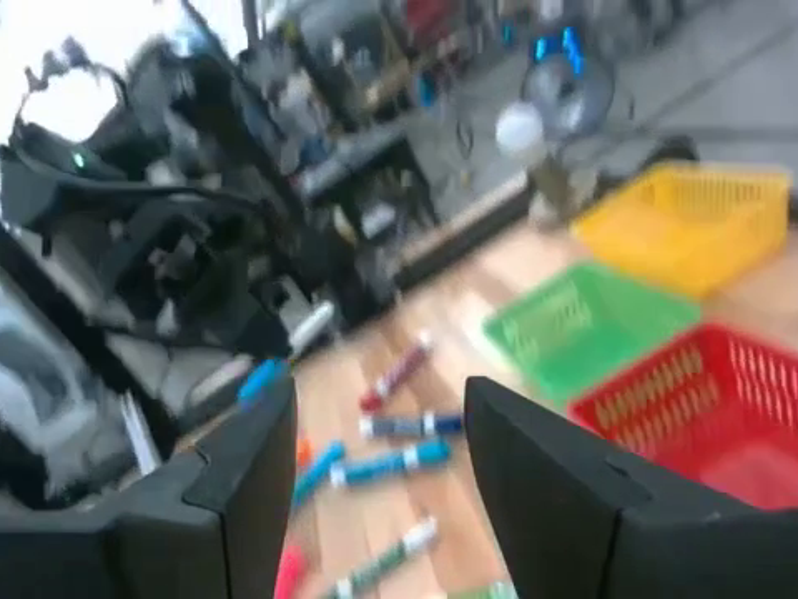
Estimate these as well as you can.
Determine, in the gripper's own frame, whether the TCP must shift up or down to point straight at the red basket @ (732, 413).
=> down
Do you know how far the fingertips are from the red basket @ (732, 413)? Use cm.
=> about 34.5 centimetres
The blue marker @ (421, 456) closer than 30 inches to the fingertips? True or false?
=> true
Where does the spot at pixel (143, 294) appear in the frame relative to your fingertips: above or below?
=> above
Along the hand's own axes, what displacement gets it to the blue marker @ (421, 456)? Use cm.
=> 6.9 centimetres right / 23.3 centimetres down / 29.4 centimetres forward
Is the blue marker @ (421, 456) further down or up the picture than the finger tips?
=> down
